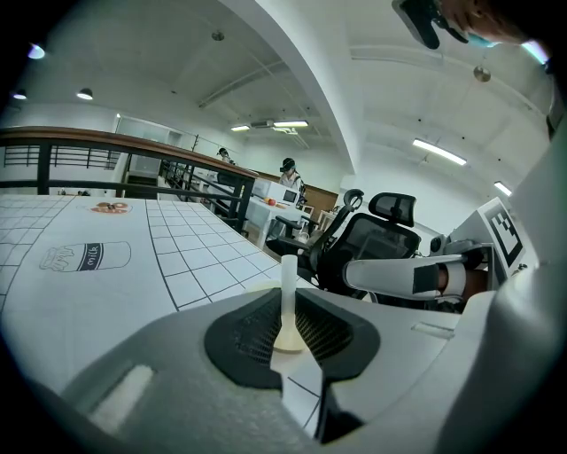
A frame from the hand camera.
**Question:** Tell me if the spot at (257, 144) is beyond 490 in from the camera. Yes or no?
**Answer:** no

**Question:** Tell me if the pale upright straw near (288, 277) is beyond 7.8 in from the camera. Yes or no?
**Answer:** no

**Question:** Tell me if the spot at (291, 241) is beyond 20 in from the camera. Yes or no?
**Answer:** yes

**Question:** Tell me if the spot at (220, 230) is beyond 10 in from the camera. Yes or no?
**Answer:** yes

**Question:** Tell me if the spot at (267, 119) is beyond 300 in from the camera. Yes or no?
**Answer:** no

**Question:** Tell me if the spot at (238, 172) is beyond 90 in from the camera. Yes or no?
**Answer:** no

